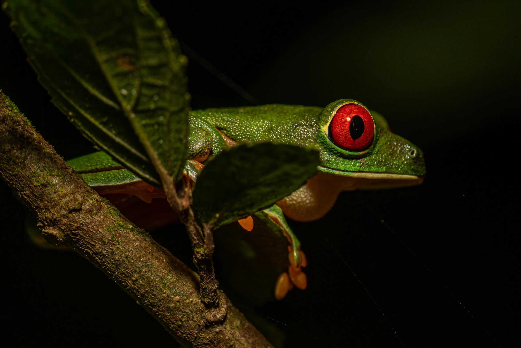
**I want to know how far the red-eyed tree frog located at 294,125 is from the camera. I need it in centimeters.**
Roughly 7.0 centimeters.

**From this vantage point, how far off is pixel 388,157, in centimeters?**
7.1 centimeters from the camera.

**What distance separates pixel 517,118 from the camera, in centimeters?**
9.5 centimeters, roughly.

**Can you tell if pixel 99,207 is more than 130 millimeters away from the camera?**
nope

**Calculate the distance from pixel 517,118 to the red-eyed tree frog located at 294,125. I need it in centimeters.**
They're about 5.6 centimeters apart.

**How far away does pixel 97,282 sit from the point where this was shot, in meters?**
About 0.084 meters.

